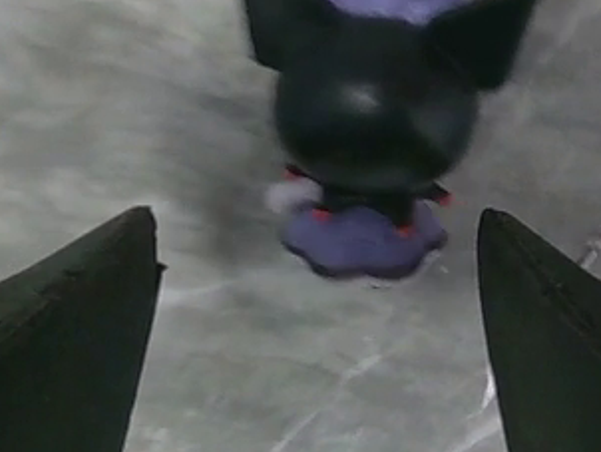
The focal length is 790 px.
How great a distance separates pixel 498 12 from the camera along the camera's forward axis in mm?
124

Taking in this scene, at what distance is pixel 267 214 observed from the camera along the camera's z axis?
0.176 m

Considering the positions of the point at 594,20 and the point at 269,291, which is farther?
the point at 269,291

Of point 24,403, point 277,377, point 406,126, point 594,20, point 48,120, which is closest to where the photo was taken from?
point 24,403

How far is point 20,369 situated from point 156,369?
110 millimetres

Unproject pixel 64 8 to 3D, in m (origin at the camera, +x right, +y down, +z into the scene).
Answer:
(-0.047, -0.044, 0.156)

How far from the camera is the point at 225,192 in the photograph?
174 mm

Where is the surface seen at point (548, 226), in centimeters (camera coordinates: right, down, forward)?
(5.5, 0.0, 17.2)

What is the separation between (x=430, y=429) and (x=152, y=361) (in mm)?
72

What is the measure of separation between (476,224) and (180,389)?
0.086 m

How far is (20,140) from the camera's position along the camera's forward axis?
17.2 centimetres

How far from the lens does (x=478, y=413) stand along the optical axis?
200 millimetres

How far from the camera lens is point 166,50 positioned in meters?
0.158

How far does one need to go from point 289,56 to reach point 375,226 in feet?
0.114

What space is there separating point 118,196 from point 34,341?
3.29 inches

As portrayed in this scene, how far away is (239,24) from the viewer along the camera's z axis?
15.4 centimetres

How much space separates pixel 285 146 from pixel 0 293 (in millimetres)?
55

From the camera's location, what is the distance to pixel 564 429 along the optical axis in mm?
91

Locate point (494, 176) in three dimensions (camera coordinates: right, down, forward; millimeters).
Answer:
(42, -11, 167)

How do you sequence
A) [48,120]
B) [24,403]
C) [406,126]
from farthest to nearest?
1. [48,120]
2. [406,126]
3. [24,403]

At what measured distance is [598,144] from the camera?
0.528 feet

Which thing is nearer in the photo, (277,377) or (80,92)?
(80,92)
